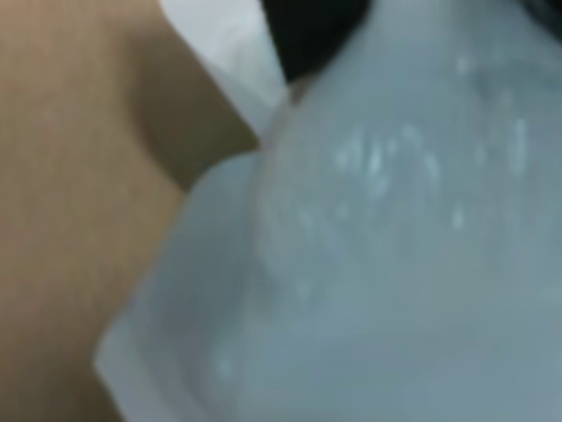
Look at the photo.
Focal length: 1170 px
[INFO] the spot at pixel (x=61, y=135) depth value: 14cm
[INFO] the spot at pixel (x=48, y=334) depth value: 12cm
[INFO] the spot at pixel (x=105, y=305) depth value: 12cm
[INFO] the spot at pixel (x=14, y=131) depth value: 14cm
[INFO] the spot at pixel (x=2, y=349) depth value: 12cm
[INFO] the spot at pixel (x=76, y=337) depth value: 12cm
